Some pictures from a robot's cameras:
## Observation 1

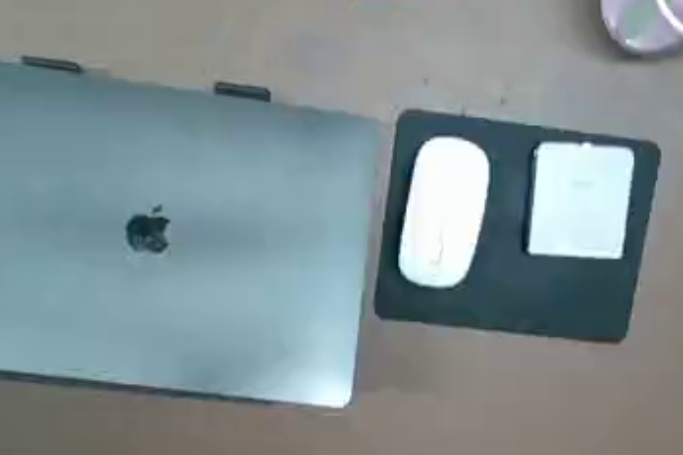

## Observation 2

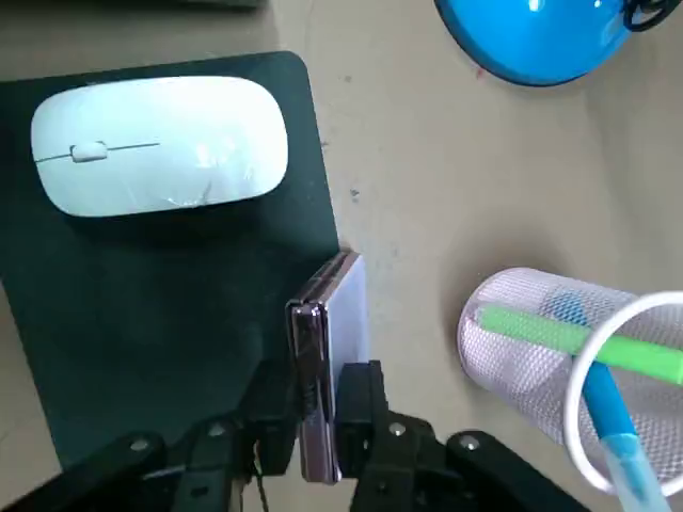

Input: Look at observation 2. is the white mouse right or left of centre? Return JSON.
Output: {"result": "left"}
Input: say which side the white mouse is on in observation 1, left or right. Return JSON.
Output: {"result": "right"}
